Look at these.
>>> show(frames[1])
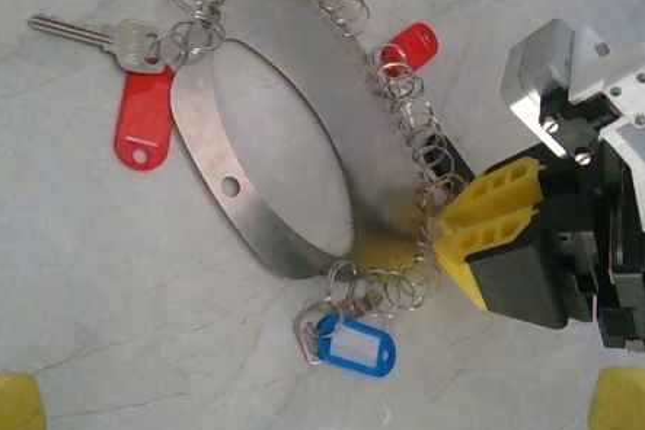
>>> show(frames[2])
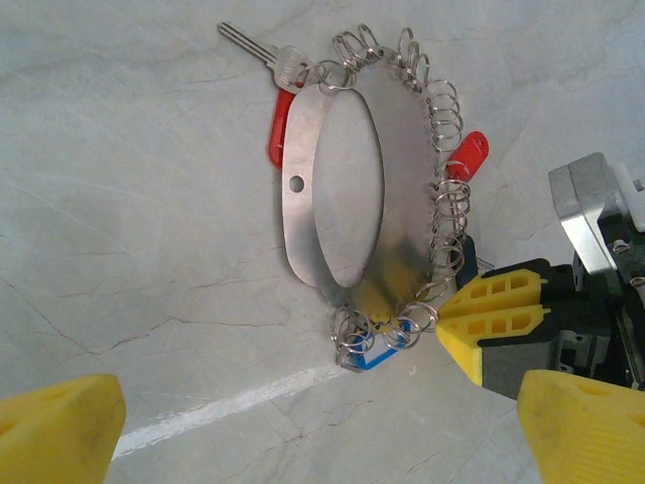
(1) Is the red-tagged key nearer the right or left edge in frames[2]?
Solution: Right.
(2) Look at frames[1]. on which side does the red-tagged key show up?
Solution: Left.
